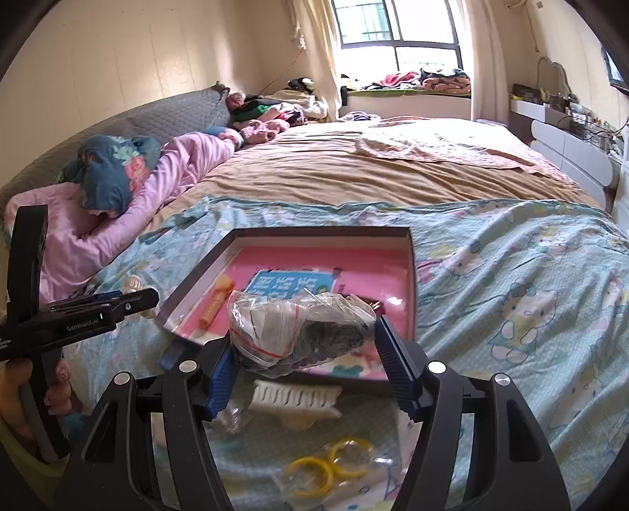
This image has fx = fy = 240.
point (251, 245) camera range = 0.423m
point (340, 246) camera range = 0.369m
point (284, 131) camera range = 1.598m
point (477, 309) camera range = 0.217m
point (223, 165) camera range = 1.110m
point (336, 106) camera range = 2.126m
